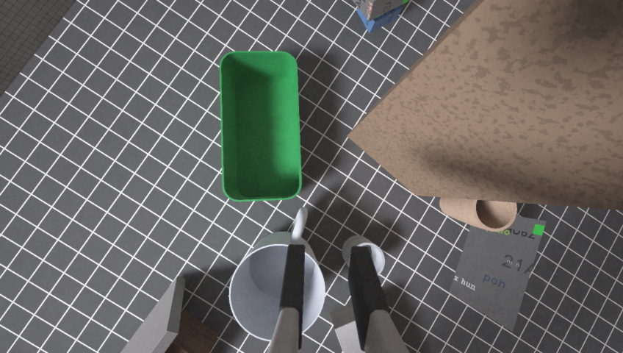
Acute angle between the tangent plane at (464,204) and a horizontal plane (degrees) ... 86°
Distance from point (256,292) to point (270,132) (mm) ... 206 mm
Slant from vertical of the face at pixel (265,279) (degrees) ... 90°
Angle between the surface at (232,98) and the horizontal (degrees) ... 88°
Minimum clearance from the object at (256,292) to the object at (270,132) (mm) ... 15 mm
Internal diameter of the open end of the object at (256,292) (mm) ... 91 mm
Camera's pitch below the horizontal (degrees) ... 85°
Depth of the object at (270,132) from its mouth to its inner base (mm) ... 58 mm
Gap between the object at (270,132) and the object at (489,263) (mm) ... 244 mm
